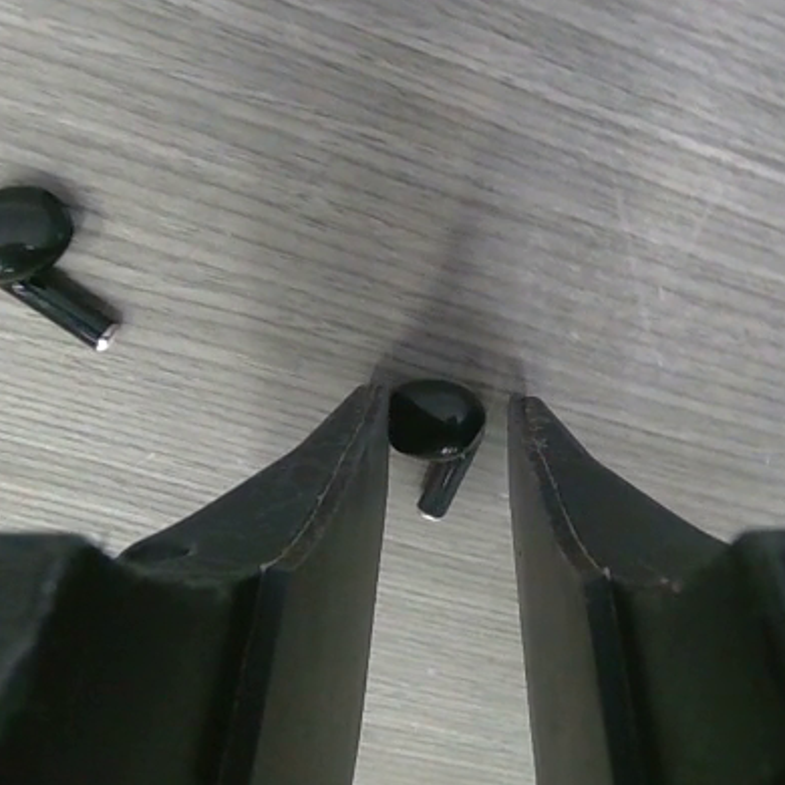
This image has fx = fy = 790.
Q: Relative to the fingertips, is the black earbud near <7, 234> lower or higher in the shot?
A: higher
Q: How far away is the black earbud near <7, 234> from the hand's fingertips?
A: 8.0 centimetres
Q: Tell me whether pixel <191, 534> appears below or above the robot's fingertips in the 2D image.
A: below
